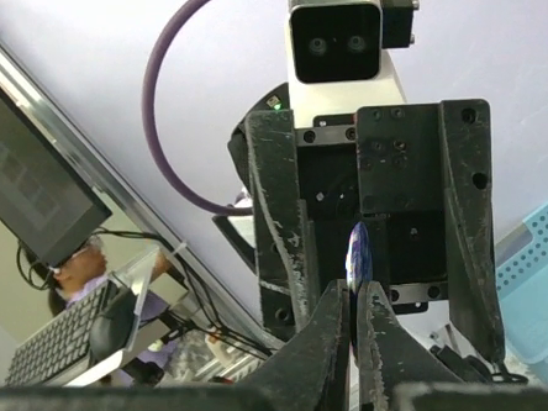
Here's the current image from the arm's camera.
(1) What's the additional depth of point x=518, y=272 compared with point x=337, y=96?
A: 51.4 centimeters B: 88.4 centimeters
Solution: A: 51.4 centimeters
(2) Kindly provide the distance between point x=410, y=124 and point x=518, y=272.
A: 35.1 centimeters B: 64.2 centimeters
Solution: B: 64.2 centimeters
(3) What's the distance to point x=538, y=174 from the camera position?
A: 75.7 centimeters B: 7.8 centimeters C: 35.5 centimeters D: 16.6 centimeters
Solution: A: 75.7 centimeters
